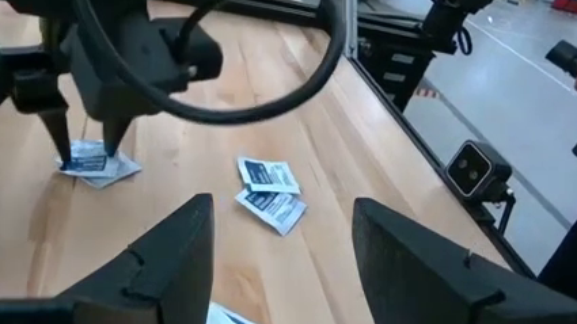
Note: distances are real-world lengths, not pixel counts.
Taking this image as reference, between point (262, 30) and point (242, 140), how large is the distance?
334mm

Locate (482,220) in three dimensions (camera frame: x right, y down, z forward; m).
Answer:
(0.195, 0.059, 0.467)

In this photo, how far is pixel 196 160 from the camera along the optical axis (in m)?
0.390

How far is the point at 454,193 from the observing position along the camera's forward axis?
0.488 m

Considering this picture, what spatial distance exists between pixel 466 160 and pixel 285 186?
208 mm

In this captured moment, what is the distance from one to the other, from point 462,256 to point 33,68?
0.259 m

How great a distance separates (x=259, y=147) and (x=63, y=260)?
230mm

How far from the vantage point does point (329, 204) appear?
0.410 meters

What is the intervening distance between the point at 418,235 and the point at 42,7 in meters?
0.173

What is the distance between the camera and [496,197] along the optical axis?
46.9 centimetres

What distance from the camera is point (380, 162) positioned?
1.633 ft

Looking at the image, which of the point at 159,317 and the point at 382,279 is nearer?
the point at 159,317

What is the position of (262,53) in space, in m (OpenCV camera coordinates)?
(-0.039, -0.160, 0.642)

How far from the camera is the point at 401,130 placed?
568mm

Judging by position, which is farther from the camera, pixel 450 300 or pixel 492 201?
pixel 492 201

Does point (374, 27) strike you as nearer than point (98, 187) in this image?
No

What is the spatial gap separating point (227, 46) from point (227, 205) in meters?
0.336

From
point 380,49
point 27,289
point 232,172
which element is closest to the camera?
point 27,289

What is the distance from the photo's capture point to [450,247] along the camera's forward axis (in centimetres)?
8.1

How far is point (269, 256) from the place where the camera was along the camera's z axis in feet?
1.100

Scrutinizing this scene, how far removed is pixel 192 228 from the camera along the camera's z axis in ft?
0.276

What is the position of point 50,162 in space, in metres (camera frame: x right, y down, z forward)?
(-0.180, 0.000, 0.317)

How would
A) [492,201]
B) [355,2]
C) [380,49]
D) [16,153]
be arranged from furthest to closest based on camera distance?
[380,49] > [355,2] > [492,201] > [16,153]
